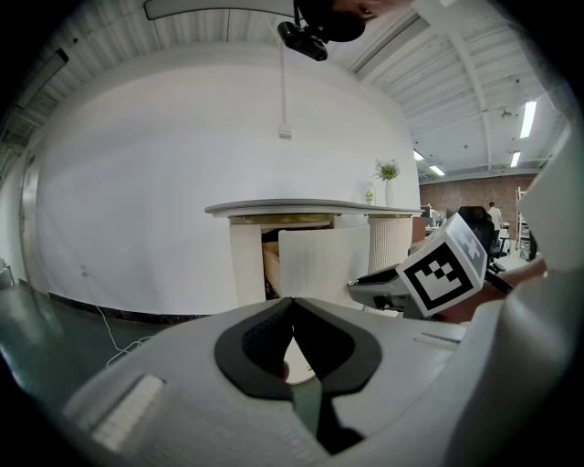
Query: Please compare pixel (380,120) and pixel (314,306) and say which is nearer to the camera.
(A) pixel (314,306) (B) pixel (380,120)
Result: A
Query: Can you tell me which is farther away, pixel (182,217) or pixel (265,265)?
(A) pixel (182,217) (B) pixel (265,265)
Result: A
Query: What distance is pixel (191,243) from the camera at?
(A) 731 mm (B) 344 mm (C) 3306 mm (D) 1554 mm
Result: A
Query: Distance of pixel (402,211) from the lens?
(A) 190 mm (B) 568 mm (C) 274 mm (D) 394 mm
Result: B
Query: Distance of pixel (270,174) from the lens?
(A) 400 mm (B) 88 mm (C) 856 mm (D) 187 mm
Result: C
